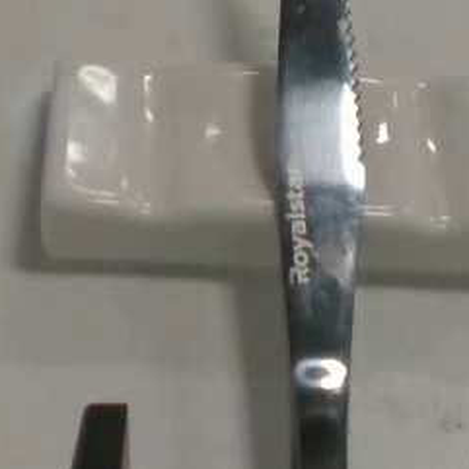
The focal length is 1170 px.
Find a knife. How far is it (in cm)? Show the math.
Pixel: (318, 119)
Edges: (281, 242), (357, 242)
Apparent size = 357 - 281 = 76 px
Real size ~ 1.5 cm
Distance = focal length * real size / apparent size = 1170 * 1.5 / 76 = 23.1 cm
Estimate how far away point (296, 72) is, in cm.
24.0
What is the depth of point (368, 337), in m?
0.252
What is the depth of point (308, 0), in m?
0.242
